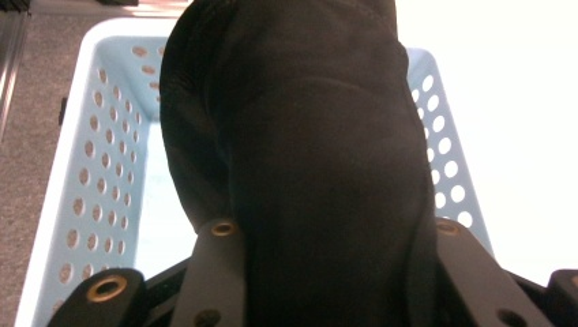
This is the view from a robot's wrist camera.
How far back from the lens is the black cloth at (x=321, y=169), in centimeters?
6.6 centimeters
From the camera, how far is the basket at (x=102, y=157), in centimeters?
16.4 centimeters
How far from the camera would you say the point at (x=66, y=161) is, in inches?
5.3 inches
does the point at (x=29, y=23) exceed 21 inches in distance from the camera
Yes
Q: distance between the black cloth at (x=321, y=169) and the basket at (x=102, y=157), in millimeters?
148 millimeters
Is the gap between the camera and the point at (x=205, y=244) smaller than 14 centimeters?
Yes
